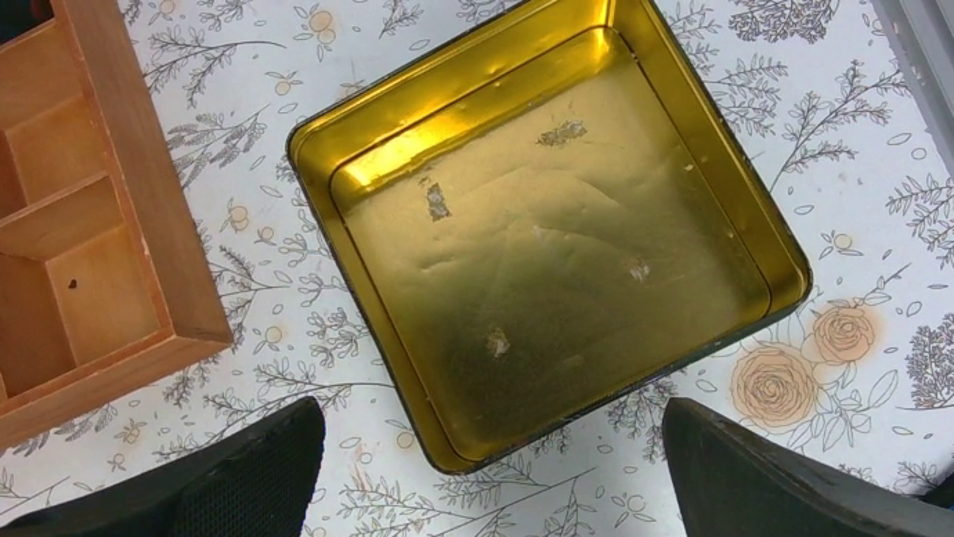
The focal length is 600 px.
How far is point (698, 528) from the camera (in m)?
0.12
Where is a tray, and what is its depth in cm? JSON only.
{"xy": [62, 301], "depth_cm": 32.3}
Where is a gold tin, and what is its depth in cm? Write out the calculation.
Location: (567, 249)
Opposite edges: (458, 38), (631, 388)
Span in pixels = sqrt((631 - 458)**2 + (388 - 38)**2) = 390 px
True span ~ 17.8 cm
Distance = focal length * true span / span in pixels = 600 * 17.8 / 390 = 27.4 cm
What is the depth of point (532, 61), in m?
0.30
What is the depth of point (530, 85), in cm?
30.0
